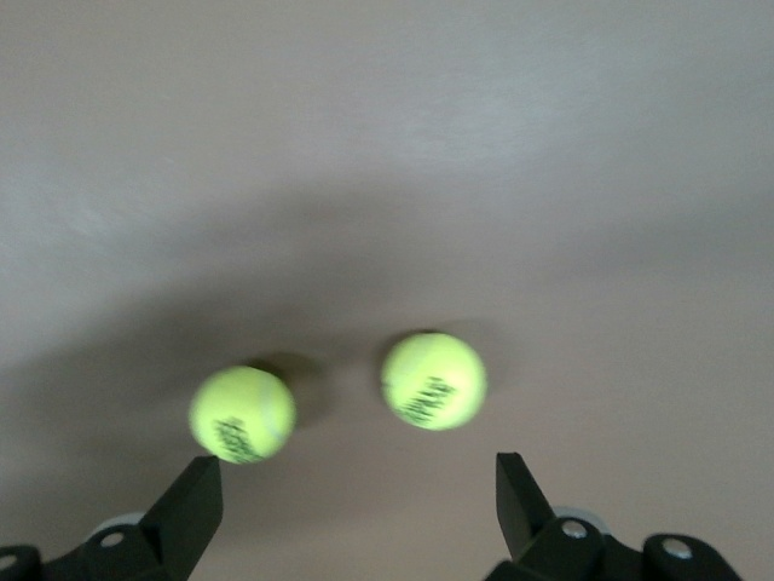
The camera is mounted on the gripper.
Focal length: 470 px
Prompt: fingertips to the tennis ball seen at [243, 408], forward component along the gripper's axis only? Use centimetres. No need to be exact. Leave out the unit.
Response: 15

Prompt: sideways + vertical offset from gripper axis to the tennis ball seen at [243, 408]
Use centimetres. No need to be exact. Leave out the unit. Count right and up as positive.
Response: [-9, -4]

